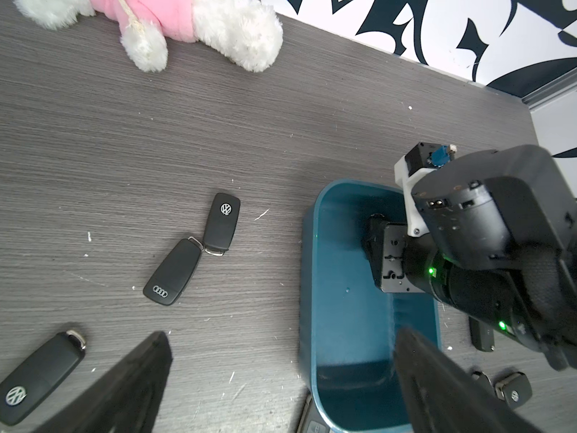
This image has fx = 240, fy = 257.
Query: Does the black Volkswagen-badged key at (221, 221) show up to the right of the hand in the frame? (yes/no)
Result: no
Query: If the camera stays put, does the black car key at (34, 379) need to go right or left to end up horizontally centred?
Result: right
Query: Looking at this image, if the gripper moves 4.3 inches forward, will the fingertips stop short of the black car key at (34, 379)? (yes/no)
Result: no
